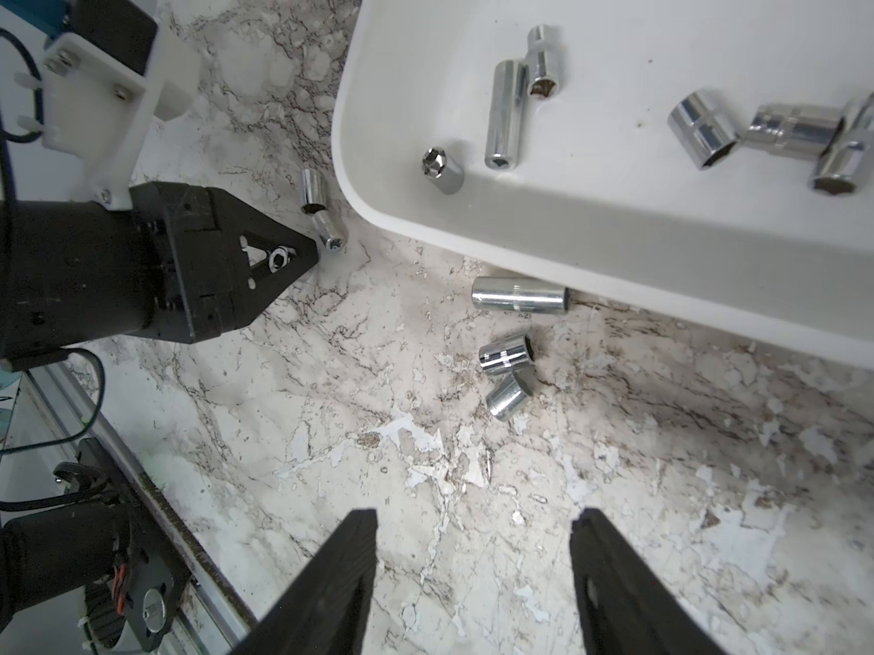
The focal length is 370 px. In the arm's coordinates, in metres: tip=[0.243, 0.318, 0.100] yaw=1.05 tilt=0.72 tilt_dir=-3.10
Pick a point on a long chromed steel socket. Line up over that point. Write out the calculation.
Long chromed steel socket: at (514, 294)
Spot straight below the gripper: (548, 460)
Error right in the image ~ -0.012 m
Error up in the image ~ 0.076 m
Image right, in the arm's axes = (cos(yaw), sin(yaw)) = (cos(1.05), sin(1.05)) = (0.498, 0.867)
Image up, in the arm's axes = (-sin(yaw), cos(yaw)) = (-0.867, 0.498)
Move = error right * image right + error up * image up = -0.012 * (0.498, 0.867) + 0.076 * (-0.867, 0.498) = (-0.072, 0.027) m
Goal = tip + move = (0.243, 0.318) + (-0.072, 0.027) = (0.171, 0.345) m
Distance to move = sqrt((-0.072)**2 + 0.027**2) = 0.077 m
Lined up to begin with (within 0.02 m)? 0.077 >= 0.02, so no
